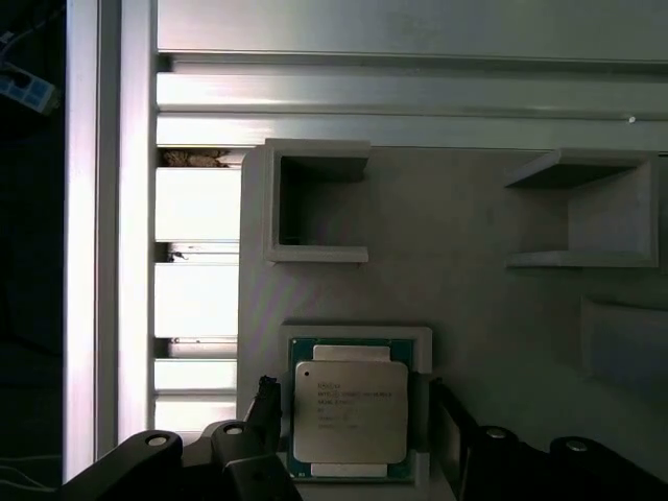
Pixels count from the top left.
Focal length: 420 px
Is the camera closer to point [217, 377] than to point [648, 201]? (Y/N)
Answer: N.
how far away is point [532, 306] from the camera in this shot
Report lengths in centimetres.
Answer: 16.8
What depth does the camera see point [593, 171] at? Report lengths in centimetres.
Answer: 14.0
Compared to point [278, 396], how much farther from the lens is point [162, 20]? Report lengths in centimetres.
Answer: 2.5
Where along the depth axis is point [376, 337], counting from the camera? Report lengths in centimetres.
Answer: 15.5
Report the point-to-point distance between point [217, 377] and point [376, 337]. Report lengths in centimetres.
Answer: 6.9
